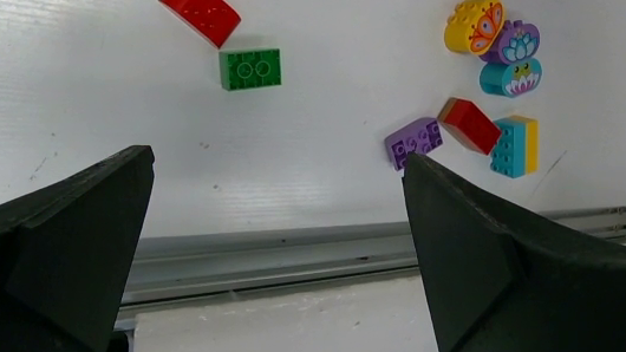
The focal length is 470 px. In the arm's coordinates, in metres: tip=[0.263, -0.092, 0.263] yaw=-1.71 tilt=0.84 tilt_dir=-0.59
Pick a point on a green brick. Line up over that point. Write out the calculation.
Green brick: at (245, 69)
Where the gripper would land: (150, 87)
Offset right in the image ~ 0.074 m
Offset up in the image ~ 0.013 m
Image right, in the arm's axes = (cos(yaw), sin(yaw)) = (cos(-1.71), sin(-1.71)) = (-0.139, -0.990)
Image up, in the arm's axes = (-sin(yaw), cos(yaw)) = (0.990, -0.139)
Move = offset right * image right + offset up * image up = 0.074 * (-0.139, -0.990) + 0.013 * (0.990, -0.139) = (0.003, -0.075) m
Target = tip + move = (0.263, -0.092) + (0.003, -0.075) = (0.266, -0.167) m
Length of the move = sqrt(0.003**2 + (-0.075)**2) = 0.075 m
Already lined up (within 0.02 m)? 0.075 >= 0.02, so no
